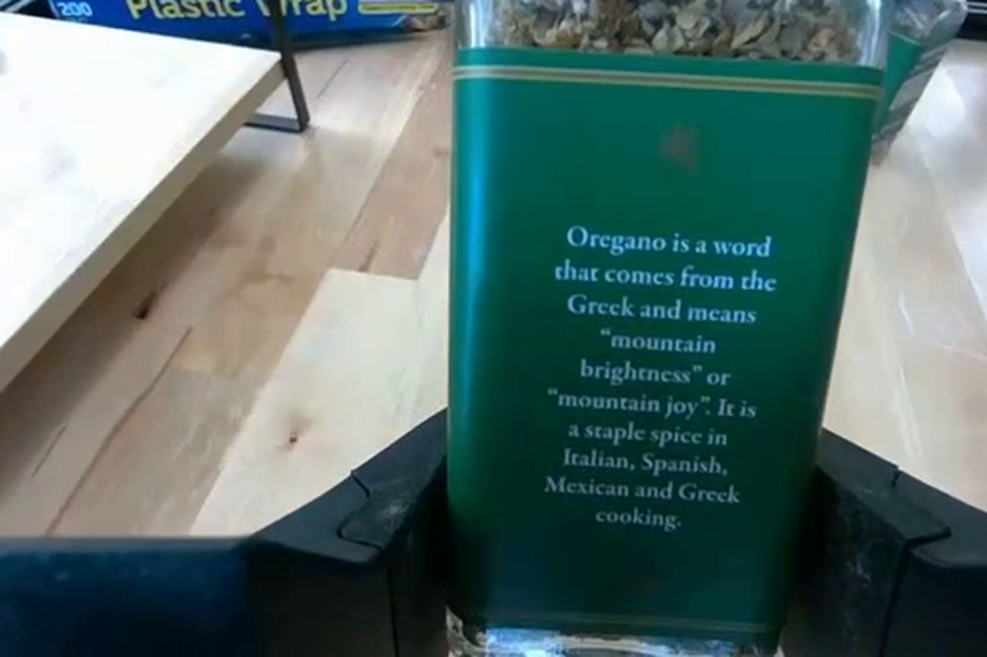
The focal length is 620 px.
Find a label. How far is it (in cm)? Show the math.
Position in the image: (660, 175)
Edge pixels: (451, 329), (829, 357)
Span in pixels = sqrt((829 - 451)^2 + (357 - 329)^2) = 379 px
True span: about 4.1 cm
Depth = focal length * true span / span in pixels = 620 * 4.1 / 379 = 6.7 cm
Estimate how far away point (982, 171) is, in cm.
36.5
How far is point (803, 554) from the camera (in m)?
0.078
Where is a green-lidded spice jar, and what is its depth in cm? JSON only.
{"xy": [932, 8], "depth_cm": 29.9}
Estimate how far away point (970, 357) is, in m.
0.274
